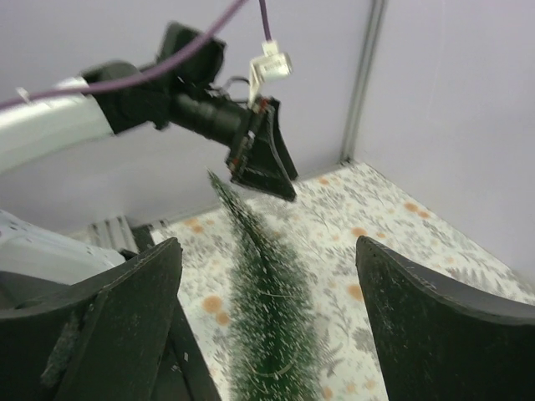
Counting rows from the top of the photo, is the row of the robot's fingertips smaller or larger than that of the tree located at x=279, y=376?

Smaller

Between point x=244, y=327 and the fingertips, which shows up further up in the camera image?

The fingertips

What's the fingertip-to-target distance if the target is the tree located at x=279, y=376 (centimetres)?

Approx. 26.9 centimetres

